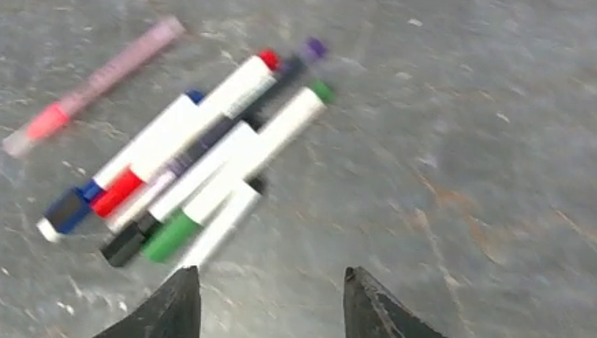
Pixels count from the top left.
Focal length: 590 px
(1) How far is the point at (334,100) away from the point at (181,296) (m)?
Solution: Approximately 0.192 m.
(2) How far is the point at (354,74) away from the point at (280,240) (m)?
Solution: Approximately 0.089 m.
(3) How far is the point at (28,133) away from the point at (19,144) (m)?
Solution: Approximately 0.009 m.
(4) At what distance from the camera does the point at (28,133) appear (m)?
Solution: 0.323 m, roughly.
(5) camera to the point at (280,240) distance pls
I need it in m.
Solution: The camera is 0.289 m from the point at (280,240).
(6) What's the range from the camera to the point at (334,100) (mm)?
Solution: Roughly 297 mm.
